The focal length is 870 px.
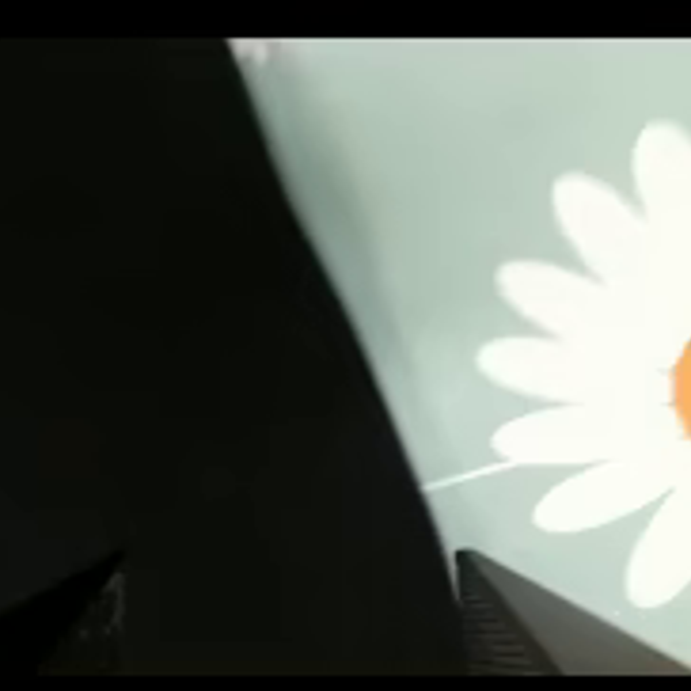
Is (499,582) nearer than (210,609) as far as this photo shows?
Yes

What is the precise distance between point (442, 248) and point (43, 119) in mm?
114

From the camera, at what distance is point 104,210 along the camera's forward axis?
239 mm

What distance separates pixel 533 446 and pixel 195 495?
100 millimetres

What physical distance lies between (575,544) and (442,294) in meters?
0.075

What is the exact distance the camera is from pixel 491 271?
0.705ft

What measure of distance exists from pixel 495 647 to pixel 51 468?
157 millimetres

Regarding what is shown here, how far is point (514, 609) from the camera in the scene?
159 millimetres

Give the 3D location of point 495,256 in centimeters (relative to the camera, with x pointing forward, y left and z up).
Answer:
(21.3, -3.6, 2.1)

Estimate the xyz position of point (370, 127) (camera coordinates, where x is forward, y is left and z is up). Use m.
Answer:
(0.214, -0.006, 0.052)

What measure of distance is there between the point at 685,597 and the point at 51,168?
8.00 inches

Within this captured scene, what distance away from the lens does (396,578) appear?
9.77 inches

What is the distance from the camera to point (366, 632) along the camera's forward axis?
25.6cm

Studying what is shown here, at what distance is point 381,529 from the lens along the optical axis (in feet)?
0.804

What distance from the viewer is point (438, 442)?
232 mm

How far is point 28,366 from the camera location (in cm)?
25.8

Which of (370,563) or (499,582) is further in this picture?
(370,563)

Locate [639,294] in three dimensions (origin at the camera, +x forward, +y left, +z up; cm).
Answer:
(20.5, -6.7, 1.1)

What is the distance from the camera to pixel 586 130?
19.9cm

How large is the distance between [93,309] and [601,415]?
141 mm
